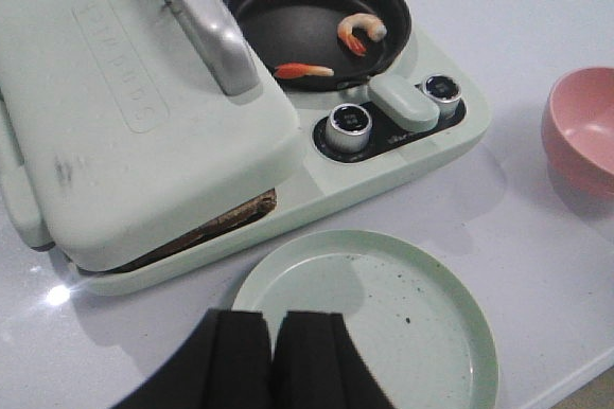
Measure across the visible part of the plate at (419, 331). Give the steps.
Actual span ≈ 17.8 cm
Opposite edges: (284, 245), (493, 405)
Span in the image = √((493 - 284)² + (405 - 245)²) = 263 px
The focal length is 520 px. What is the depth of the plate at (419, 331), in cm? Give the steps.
Depth = focal length · actual span / span in the image = 520 · 17.8 / 263 = 35.2 cm
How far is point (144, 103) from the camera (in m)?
0.330
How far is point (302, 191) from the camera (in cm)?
37.3
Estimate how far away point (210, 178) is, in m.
0.306
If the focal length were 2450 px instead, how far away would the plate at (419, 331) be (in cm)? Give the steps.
Depth = focal length · actual span / span in the image = 2450 · 17.8 / 263 = 165.8 cm
